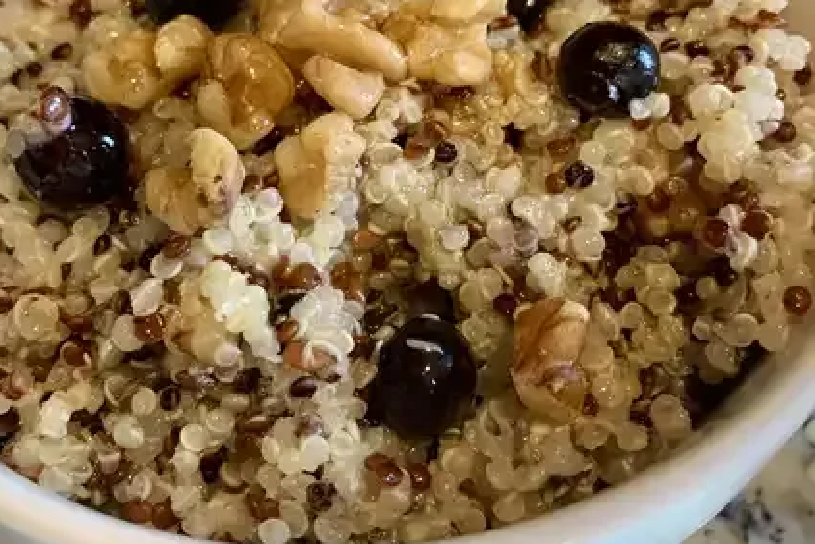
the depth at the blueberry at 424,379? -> Around 0.246 m.
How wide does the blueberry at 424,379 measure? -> Around 0.014 m.
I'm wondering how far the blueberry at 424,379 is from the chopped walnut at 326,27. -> Around 0.046 m.
